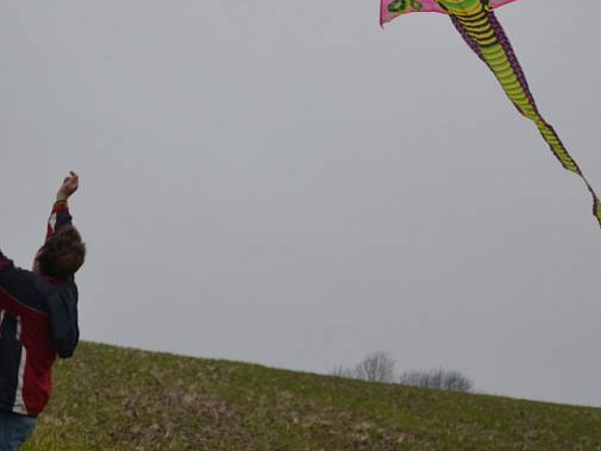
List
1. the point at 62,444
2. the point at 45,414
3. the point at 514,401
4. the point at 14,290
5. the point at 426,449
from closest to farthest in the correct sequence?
the point at 14,290, the point at 62,444, the point at 45,414, the point at 426,449, the point at 514,401

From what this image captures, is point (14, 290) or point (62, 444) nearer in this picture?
point (14, 290)

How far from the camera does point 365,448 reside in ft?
58.0

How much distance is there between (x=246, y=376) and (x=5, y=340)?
20676 millimetres

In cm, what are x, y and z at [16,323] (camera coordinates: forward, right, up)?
(567, -211, -73)

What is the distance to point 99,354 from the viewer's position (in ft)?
84.3

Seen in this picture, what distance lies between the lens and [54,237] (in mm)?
5933

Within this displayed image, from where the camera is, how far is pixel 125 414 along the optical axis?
667 inches

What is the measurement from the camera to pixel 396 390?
2804 cm

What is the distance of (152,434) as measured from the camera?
1547 cm

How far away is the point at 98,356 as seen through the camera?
25168 millimetres

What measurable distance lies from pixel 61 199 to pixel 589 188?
4.16m

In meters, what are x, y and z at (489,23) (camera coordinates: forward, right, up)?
(6.07, 1.41, 1.51)

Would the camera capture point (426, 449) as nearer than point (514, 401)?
Yes

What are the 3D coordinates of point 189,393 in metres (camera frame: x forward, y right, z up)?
(20.66, -2.96, -4.50)

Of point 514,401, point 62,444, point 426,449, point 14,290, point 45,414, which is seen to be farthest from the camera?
point 514,401

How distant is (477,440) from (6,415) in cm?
1668

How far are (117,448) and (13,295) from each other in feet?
29.5

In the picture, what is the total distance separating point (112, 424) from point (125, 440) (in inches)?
53.5

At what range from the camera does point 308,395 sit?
2409cm

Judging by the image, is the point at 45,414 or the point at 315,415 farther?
the point at 315,415

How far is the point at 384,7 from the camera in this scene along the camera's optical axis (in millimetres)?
7215

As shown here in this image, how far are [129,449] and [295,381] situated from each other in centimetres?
1299
